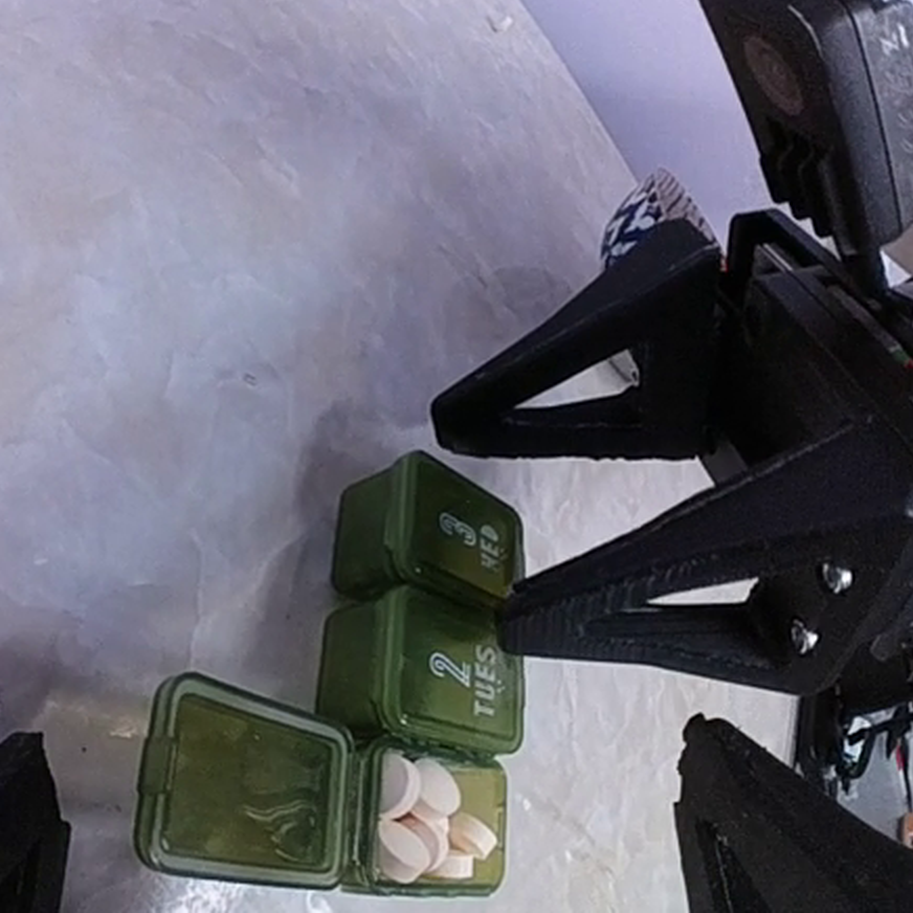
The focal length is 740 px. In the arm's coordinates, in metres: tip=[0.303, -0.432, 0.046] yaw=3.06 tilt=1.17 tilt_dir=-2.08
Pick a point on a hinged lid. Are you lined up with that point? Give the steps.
Hinged lid: pixel (241, 777)
Spot straight below the gripper: (304, 780)
Offset right in the image ≈ -0.012 m
Offset up in the image ≈ 0.000 m
Image right, in the arm's axes = (cos(yaw), sin(yaw)) = (cos(3.06), sin(3.06)) = (-0.997, 0.082)
Image up, in the arm's axes = (-sin(yaw), cos(yaw)) = (-0.082, -0.997)
Move = offset right * image right + offset up * image up = -0.012 * (-0.997, 0.082) + 0.000 * (-0.082, -0.997) = (0.012, -0.001) m
Target = tip + move = (0.303, -0.432) + (0.012, -0.001) = (0.315, -0.433) m
Distance to move = sqrt(0.012^2 + (-0.001)^2) = 0.012 m
Lined up (within 0.02 m)? 0.012 < 0.02, so yes
